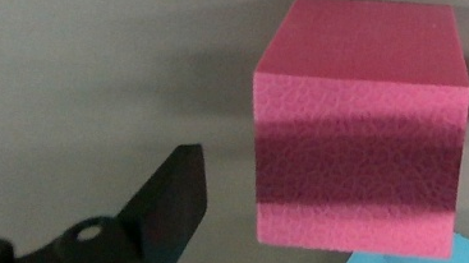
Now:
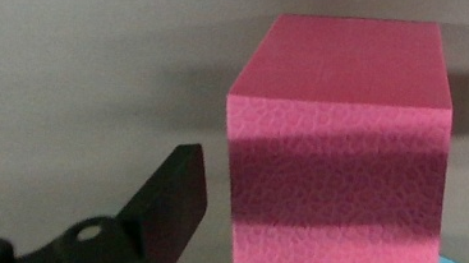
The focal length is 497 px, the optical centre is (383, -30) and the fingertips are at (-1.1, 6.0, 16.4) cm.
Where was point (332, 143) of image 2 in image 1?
[353, 119]
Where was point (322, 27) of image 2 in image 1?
[340, 9]
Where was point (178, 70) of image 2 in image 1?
[196, 50]
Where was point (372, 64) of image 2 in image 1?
[391, 44]
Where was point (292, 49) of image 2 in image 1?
[312, 29]
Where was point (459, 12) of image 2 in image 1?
out of view
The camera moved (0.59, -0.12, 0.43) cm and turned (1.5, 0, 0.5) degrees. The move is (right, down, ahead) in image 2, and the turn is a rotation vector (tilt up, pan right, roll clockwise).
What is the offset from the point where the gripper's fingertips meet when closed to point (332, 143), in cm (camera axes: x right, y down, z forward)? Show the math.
In image 1: (353, 119)
Lens distortion: small
Corrected for the turn = (353, 119) rotated by (-1.5, 0, -0.5) degrees = (354, 134)
Shift in x = 354 − 332 = 22 px
Pixels from centre = 354 − 383 = -29 px
Depth = (focal length × move right − pixels from centre × move ahead) ÷ shift = (497 × 0.59 − (-29) × 0.43) ÷ 22 = (293.23 − (-12.47)) ÷ 22 = 305.7 ÷ 22 = 13.9 cm
Right of the camera = (x − centre x) × depth ÷ focal length = (332 − 383) × 13.9 ÷ 497 = -1.4 cm
Down from the camera = (y − centre y) × depth ÷ focal length = (143 − (-30)) × 13.9 ÷ 497 = 4.8 cm
From the fingertips = (right, down, depth) − fingertips = (-1.4, 4.8, 13.9) − (-1.1, 6.0, 16.4) = (-0.3, -1.2, -2.5) cm
Between the fingers? maybe
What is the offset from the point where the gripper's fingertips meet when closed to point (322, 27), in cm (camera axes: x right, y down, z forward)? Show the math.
In image 1: (340, 9)
Lens distortion: small
Corrected for the turn = (340, 9) rotated by (-1.5, 0, -0.5) degrees = (340, 22)
Shift in x = 340 − 322 = 18 px
Pixels from centre = 340 − 383 = -43 px
Depth = (focal length × move right − pixels from centre × move ahead) ÷ shift = (497 × 0.59 − (-43) × 0.43) ÷ 18 = (293.23 − (-18.49)) ÷ 18 = 311.72 ÷ 18 = 17.3 cm
Right of the camera = (x − centre x) × depth ÷ focal length = (322 − 383) × 17.3 ÷ 497 = -2.1 cm
Down from the camera = (y − centre y) × depth ÷ focal length = (27 − (-30)) × 17.3 ÷ 497 = 2.0 cm
From the fingertips = (right, down, depth) − fingertips = (-2.1, 2.0, 17.3) − (-1.1, 6.0, 16.4) = (-1.0, -4.0, 0.9) cm
Between the fingers? no
